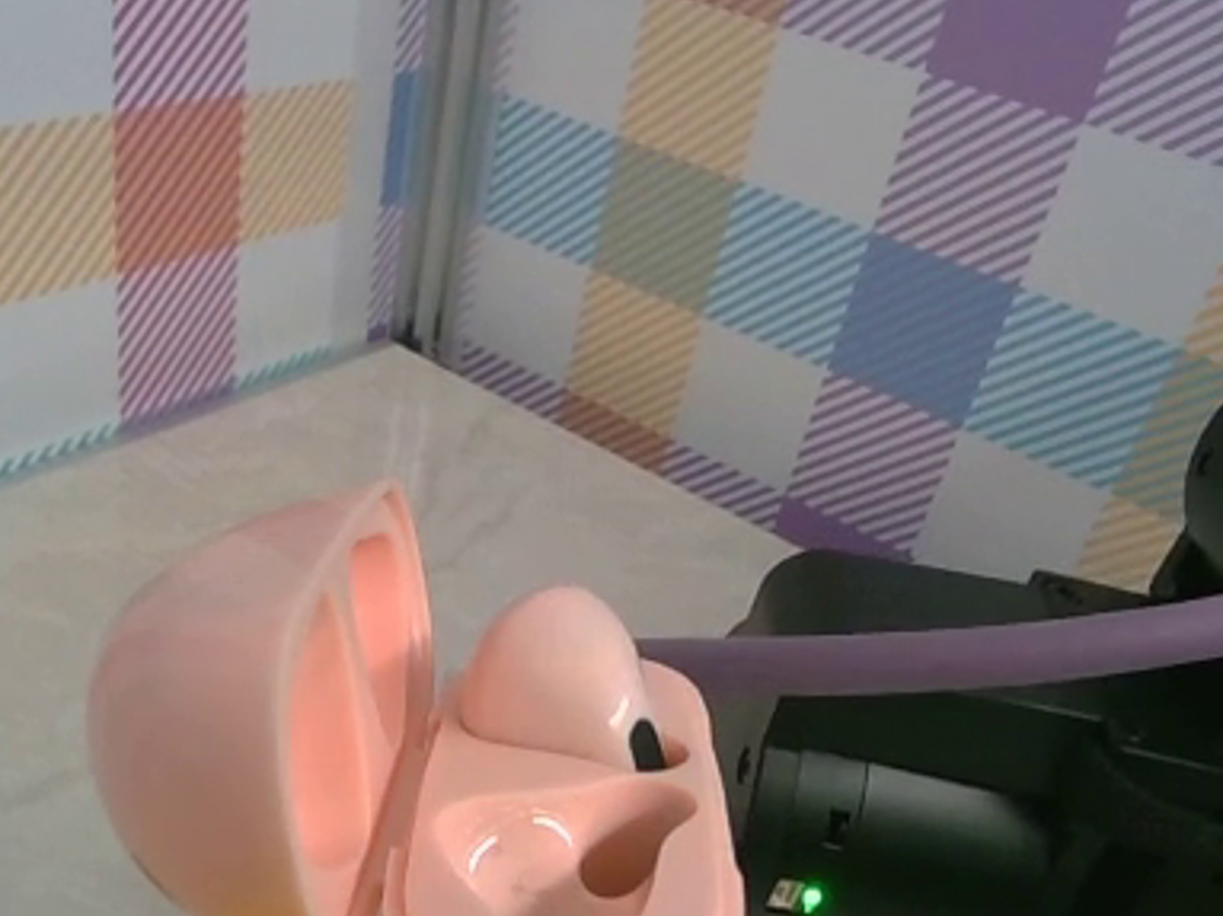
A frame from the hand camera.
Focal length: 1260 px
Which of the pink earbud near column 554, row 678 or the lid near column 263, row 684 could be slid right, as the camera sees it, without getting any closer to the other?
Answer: The pink earbud
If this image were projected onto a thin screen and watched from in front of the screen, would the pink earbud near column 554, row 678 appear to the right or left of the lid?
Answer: Right
